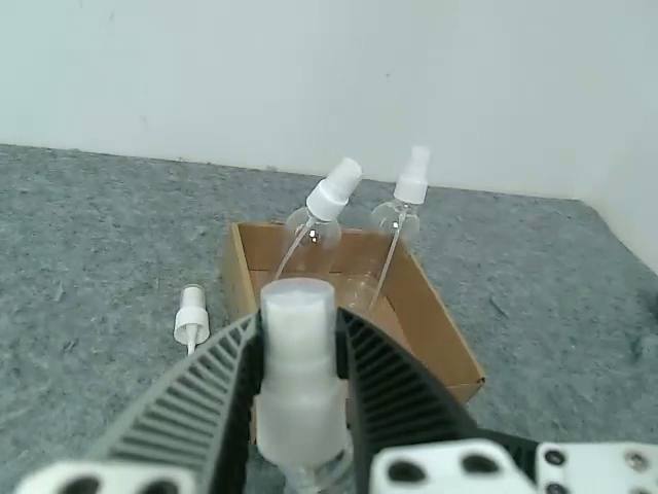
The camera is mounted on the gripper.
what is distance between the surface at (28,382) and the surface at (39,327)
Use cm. 5.1cm.
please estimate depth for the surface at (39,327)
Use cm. 39.2cm.
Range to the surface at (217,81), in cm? 54.0cm.
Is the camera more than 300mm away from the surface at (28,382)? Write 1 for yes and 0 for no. 1
